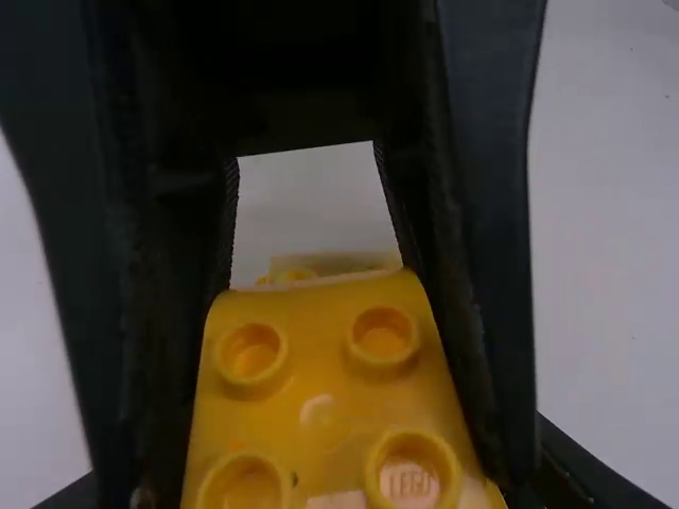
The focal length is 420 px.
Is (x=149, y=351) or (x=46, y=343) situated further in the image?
(x=46, y=343)

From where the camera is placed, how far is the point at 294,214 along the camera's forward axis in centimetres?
16.6

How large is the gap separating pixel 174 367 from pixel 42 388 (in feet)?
0.334

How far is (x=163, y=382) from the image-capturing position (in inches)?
1.73

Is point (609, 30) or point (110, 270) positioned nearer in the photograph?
point (110, 270)

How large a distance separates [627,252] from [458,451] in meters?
0.138

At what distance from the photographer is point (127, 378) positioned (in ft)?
0.129

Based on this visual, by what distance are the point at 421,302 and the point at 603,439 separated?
80 mm

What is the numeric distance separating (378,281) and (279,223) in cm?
10.6

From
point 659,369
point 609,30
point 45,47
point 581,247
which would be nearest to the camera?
point 45,47

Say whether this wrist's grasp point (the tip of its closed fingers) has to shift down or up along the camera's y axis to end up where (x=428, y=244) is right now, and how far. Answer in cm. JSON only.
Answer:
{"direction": "up", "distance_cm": 3.7}

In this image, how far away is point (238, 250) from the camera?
15.3 cm

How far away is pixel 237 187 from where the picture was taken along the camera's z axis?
3.78 inches

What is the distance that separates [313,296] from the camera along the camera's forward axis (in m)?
0.062

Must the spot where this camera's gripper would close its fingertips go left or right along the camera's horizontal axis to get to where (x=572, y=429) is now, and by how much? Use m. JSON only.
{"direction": "right", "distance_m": 0.057}

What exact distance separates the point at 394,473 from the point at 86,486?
4.2cm

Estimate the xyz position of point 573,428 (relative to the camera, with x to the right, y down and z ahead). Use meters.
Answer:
(0.058, 0.044, 0.106)

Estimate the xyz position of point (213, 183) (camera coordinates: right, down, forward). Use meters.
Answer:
(-0.024, -0.014, 0.075)

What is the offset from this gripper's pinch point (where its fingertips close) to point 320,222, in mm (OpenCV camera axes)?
(-11, -49, 68)

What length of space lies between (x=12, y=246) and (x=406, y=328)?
0.173 m

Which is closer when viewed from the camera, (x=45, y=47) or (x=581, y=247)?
(x=45, y=47)

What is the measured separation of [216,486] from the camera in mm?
43

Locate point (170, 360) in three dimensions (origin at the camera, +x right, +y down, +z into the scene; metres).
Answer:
(-0.020, 0.011, 0.046)

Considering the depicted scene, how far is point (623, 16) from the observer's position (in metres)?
0.307

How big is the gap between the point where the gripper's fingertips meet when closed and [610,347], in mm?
82

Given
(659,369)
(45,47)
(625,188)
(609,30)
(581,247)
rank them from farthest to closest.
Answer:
(609,30) > (625,188) > (581,247) > (659,369) > (45,47)

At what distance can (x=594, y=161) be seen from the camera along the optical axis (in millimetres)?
184
